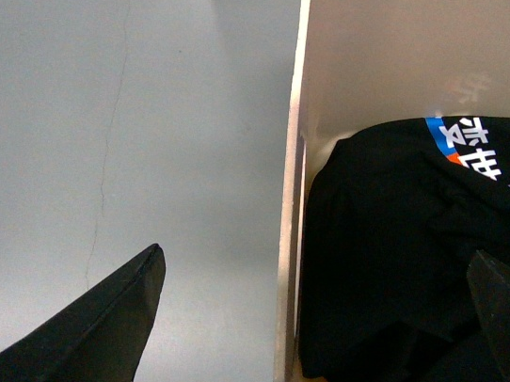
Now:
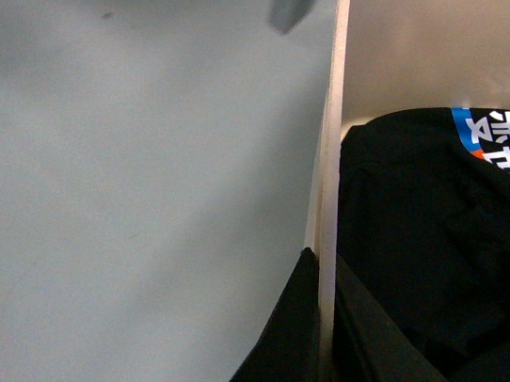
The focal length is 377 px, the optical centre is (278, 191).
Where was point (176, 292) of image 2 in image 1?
[170, 274]
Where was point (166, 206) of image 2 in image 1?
[153, 184]
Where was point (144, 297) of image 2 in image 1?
hidden
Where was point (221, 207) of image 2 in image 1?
[212, 181]
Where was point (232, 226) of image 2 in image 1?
[225, 201]
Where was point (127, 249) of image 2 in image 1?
[114, 232]
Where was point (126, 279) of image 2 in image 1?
[116, 264]
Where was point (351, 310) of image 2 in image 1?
on the gripper
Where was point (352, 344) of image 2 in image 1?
on the gripper
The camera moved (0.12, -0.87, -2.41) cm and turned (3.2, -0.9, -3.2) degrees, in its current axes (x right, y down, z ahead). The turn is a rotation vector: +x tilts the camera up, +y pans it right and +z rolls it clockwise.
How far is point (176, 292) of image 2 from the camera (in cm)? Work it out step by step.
Same point in image 1: (170, 274)
Lens distortion: small
With the camera's turn undone = (170, 274) rotated by (-3.2, 0.9, 3.2) degrees = (170, 290)
Parallax in x = 170 - 176 = -6 px, too small to triangulate
Depth by eye ≈ 35.8 cm
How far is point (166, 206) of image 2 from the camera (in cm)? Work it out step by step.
Same point in image 1: (153, 184)
Lens distortion: small
With the camera's turn undone = (153, 184) rotated by (-3.2, 0.9, 3.2) degrees = (160, 198)
Parallax in y = 198 - 206 = -8 px, too small to triangulate
Depth by eye ≈ 38.4 cm
